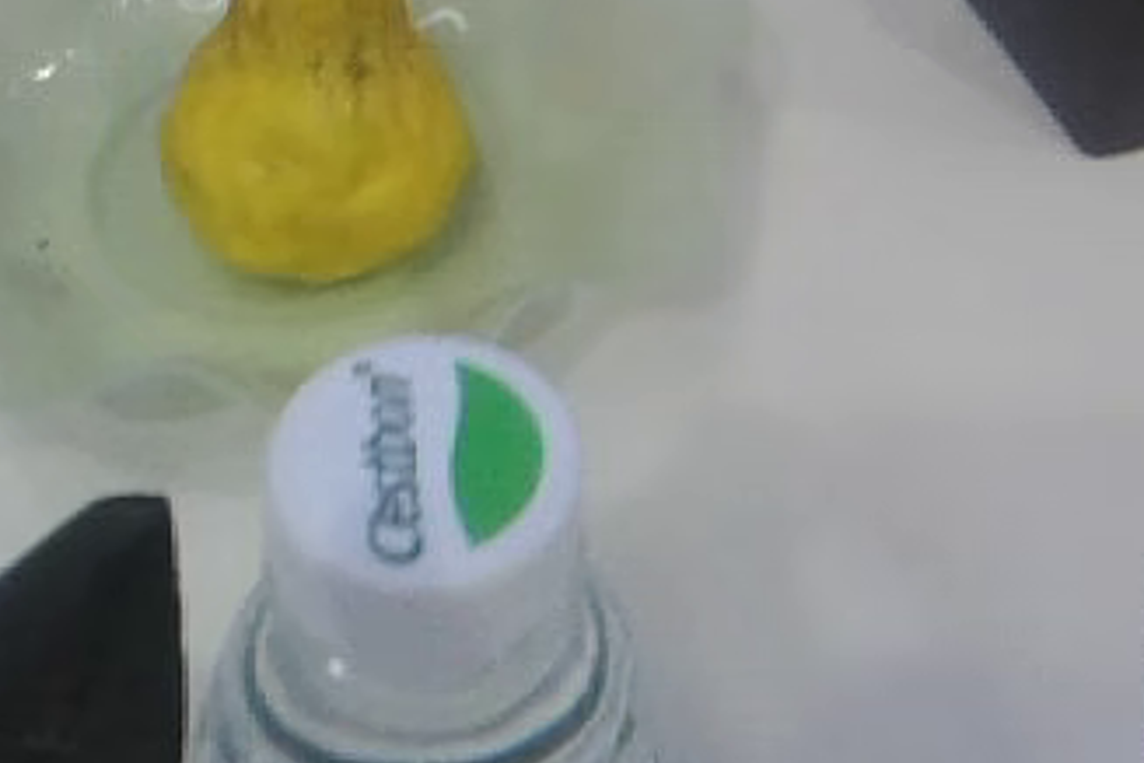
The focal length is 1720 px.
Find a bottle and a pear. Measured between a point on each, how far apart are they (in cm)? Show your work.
Bottle: pixel (421, 757), depth: about 18.5 cm
Pear: pixel (313, 127), depth: about 36.2 cm
Difference across the image: about 8.4 cm
Depth difference = 36.2 - 18.5 = 17.7 cm
Straight-line distance = sqrt(difference across the image^2 + depth difference^2) = sqrt(8.4^2 + 17.7^2) = 19.6 cm
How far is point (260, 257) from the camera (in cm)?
37.5
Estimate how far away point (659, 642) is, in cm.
34.9
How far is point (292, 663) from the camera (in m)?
0.18
